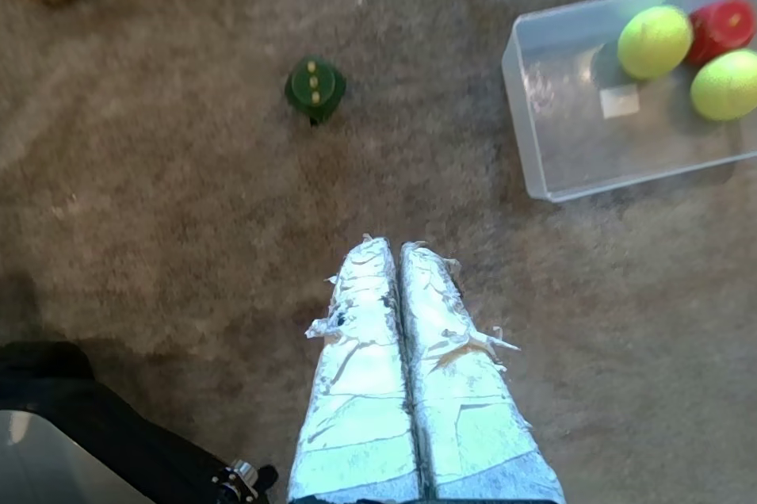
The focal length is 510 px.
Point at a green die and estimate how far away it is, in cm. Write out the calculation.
Pixel: (315, 84)
Edge pixels: (294, 68), (336, 108)
Size in pixels = √((336 − 294)² + (108 − 68)²) = 58 px
Actual size ≈ 5.8 cm
Depth = focal length × actual size / size in pixels = 510 × 5.8 / 58 = 51.0 cm
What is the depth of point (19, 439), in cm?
35.0
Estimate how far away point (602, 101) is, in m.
0.568
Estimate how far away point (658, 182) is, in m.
0.579
